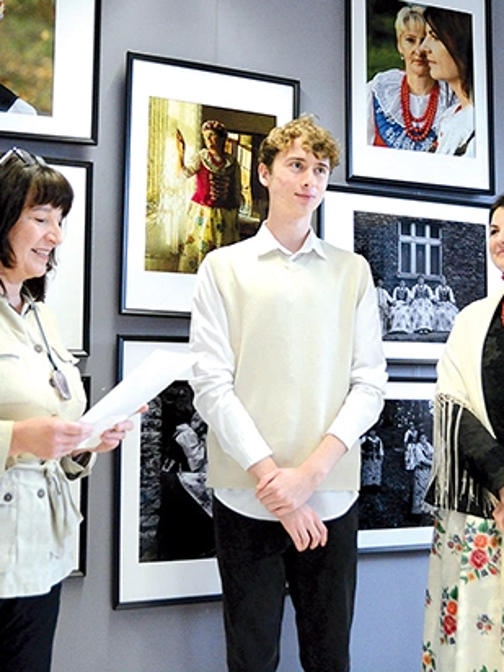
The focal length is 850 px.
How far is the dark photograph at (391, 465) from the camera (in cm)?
259.8
